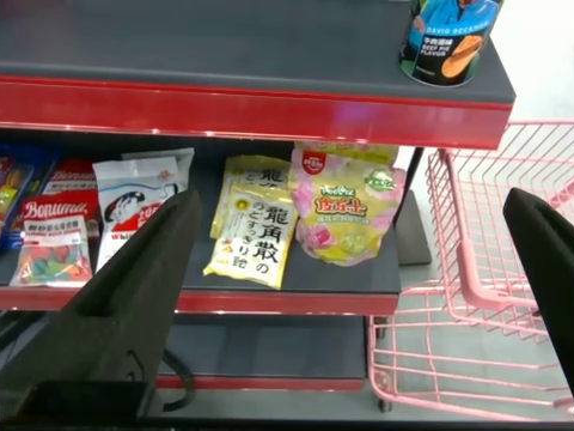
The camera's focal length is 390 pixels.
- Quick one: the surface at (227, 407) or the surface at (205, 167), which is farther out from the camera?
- The surface at (227, 407).
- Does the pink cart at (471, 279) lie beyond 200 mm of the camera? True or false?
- True.
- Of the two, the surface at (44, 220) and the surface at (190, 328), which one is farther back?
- The surface at (190, 328).
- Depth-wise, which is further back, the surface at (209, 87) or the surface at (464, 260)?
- The surface at (464, 260).
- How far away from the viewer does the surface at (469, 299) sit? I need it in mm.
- 442 mm.
